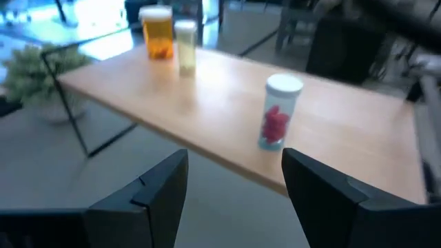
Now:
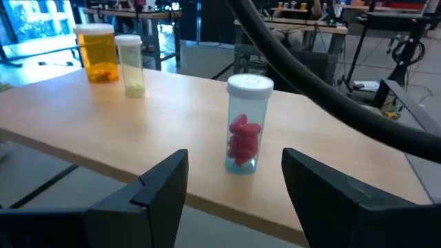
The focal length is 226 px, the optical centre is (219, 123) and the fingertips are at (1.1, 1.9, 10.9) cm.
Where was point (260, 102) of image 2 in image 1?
[290, 100]
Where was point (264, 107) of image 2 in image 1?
[293, 102]
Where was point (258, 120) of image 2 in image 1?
[288, 111]
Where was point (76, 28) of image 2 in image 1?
[141, 14]
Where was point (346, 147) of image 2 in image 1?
[366, 139]
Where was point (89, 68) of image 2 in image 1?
[150, 47]
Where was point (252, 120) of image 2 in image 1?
[283, 111]
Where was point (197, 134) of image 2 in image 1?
[238, 113]
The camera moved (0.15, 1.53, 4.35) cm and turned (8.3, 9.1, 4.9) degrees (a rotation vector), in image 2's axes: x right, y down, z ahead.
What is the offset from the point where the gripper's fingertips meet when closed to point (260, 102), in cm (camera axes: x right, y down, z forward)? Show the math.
Match in image 1: (290, 100)
Lens distortion: small
Without the rotation = (290, 100) rotated by (-8.3, -9.1, -4.9) degrees = (251, 129)
Parallax in y = 129 − 102 = 27 px
Pixels from centre = 129 − 123 = 6 px
Depth = (focal length × move down − pixels from centre × move ahead) ÷ parallax = (226 × 1.53 − 6 × 4.35) ÷ 27 = (345.78 − 26.1) ÷ 27 = 319.68 ÷ 27 = 11.8 cm
Right of the camera = (x − centre x) × depth ÷ focal length = (260 − 219) × 11.8 ÷ 226 = 2.1 cm
Down from the camera = (y − centre y) × depth ÷ focal length = (102 − 123) × 11.8 ÷ 226 = -1.1 cm
Offset = (right, down, depth) − fingertips = (2.1, -1.1, 11.8) − (1.1, 1.9, 10.9) = (1.0, -3.0, 0.9) cm
Would the fingertips close on that exact spot? no
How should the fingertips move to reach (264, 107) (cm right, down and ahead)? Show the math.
Match in image 1: (293, 102)
Lens distortion: small
Without the rotation = (293, 102) rotated by (-8.3, -9.1, -4.9) degrees = (254, 131)
Parallax in y = 131 − 107 = 24 px
Pixels from centre = 131 − 123 = 8 px
Depth = (focal length × move down − pixels from centre × move ahead) ÷ parallax = (226 × 1.53 − 8 × 4.35) ÷ 24 = (345.78 − 34.8) ÷ 24 = 310.98 ÷ 24 = 13.0 cm
Right of the camera = (x − centre x) × depth ÷ focal length = (264 − 219) × 13.0 ÷ 226 = 2.6 cm
Down from the camera = (y − centre y) × depth ÷ focal length = (107 − 123) × 13.0 ÷ 226 = -0.9 cm
Offset = (right, down, depth) − fingertips = (2.6, -0.9, 13.0) − (1.1, 1.9, 10.9) = (1.5, -2.8, 2.1) cm
Would the fingertips close on that exact spot? no
